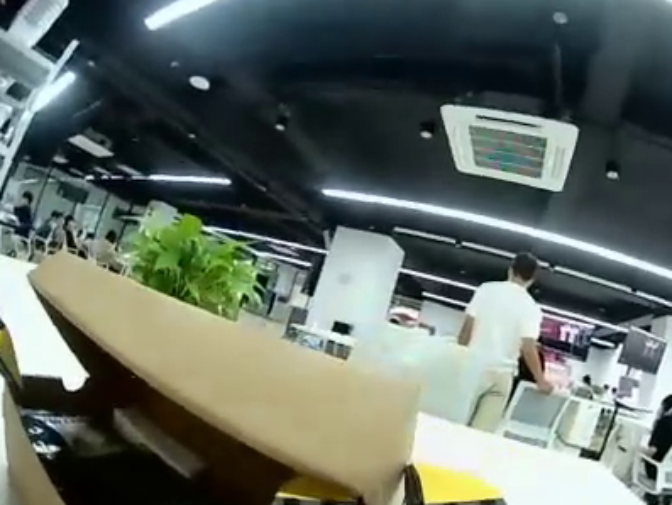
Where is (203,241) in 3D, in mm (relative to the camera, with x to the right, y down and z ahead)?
(-307, -32, 791)

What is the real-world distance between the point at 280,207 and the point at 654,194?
4.729 m

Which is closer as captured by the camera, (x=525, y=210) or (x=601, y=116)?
(x=601, y=116)

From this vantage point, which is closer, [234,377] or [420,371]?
[234,377]

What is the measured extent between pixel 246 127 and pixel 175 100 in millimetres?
916

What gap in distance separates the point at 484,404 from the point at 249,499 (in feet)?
7.247

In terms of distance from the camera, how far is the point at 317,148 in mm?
3741

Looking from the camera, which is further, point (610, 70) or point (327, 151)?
point (327, 151)

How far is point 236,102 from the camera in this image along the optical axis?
3.283 m

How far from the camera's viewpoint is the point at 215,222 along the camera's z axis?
18.004ft

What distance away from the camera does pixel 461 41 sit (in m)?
1.840

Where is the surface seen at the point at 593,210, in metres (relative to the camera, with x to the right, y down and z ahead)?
(2.446, -0.495, 2.777)

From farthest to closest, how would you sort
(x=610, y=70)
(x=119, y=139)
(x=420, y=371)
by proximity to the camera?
(x=119, y=139) > (x=610, y=70) > (x=420, y=371)

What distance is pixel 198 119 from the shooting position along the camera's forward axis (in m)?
3.770

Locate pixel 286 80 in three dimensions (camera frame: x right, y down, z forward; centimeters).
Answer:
(-44.5, -148.1, 278.7)

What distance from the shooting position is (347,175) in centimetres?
411.2

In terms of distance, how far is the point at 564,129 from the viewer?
1.875 meters

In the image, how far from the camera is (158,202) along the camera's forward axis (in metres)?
5.398

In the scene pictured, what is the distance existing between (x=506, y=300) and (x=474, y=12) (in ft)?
5.947

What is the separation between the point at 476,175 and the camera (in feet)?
10.422

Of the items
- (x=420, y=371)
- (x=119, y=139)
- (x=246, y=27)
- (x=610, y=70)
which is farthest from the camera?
(x=119, y=139)

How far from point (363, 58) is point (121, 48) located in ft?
7.954

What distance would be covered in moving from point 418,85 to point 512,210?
74.06 inches
